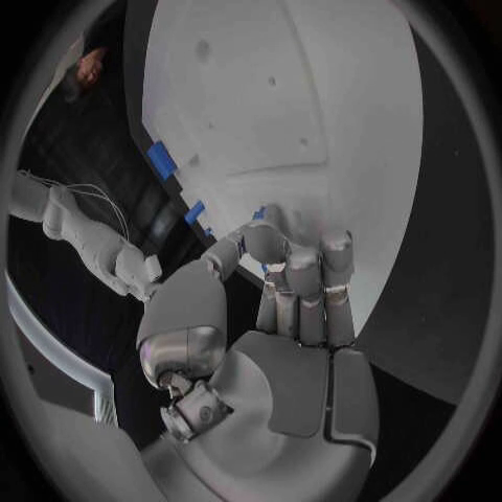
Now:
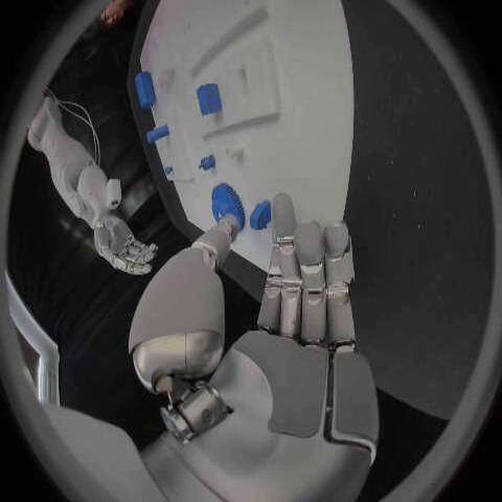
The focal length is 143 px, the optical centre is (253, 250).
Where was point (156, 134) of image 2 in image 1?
[193, 213]
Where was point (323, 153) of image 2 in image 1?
[366, 273]
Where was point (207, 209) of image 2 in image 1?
[253, 262]
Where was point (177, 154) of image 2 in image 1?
[216, 223]
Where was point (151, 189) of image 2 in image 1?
[176, 215]
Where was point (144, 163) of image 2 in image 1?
[165, 194]
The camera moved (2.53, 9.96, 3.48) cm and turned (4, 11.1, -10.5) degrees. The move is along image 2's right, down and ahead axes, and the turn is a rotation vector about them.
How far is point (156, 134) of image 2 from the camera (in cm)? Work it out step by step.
Same point in image 1: (193, 213)
Lens distortion: too large to triangulate
Depth ≈ 17.2 cm
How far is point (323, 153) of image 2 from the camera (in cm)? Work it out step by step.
Same point in image 1: (366, 273)
Lens distortion: too large to triangulate
Depth ≈ 8.9 cm
